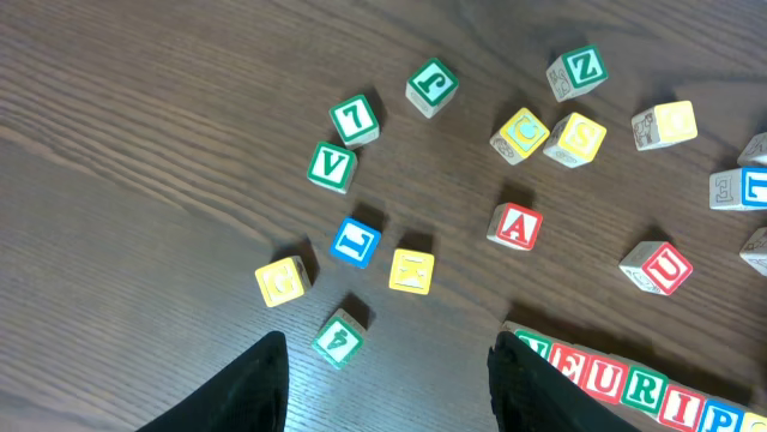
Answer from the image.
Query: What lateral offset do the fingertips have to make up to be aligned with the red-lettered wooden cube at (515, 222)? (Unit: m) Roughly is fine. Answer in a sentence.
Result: Measured sideways from the fingers, the position of the red-lettered wooden cube at (515, 222) is 0.10 m right.
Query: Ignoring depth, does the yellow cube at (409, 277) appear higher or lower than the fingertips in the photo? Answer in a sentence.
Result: In the photo, the yellow cube at (409, 277) appears higher than the fingertips.
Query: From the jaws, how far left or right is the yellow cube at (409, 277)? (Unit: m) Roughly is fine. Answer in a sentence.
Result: I need to move sideways to line up with the yellow cube at (409, 277), and the move is 0.02 m right.
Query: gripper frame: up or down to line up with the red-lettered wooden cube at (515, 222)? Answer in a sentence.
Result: In the gripper's own frame, pointing straight at the red-lettered wooden cube at (515, 222) requires the gripper to move down.
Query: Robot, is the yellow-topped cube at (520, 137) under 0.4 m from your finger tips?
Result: yep
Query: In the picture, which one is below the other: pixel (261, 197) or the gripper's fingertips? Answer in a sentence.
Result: In the picture, the gripper's fingertips are below pixel (261, 197).
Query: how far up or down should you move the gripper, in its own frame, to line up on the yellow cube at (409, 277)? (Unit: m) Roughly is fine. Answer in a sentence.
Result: The up/down offset of the yellow cube at (409, 277) from the tool axis, in the tool frame, is 0.10 m down.
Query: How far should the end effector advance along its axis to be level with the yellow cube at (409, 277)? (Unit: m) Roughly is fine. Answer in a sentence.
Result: Ignoring sideways offset, the yellow cube at (409, 277) is ahead of the fingertips along the approach axis by 0.17 m.
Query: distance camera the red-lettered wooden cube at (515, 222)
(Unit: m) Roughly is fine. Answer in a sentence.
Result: The range from the camera to the red-lettered wooden cube at (515, 222) is 0.30 m.
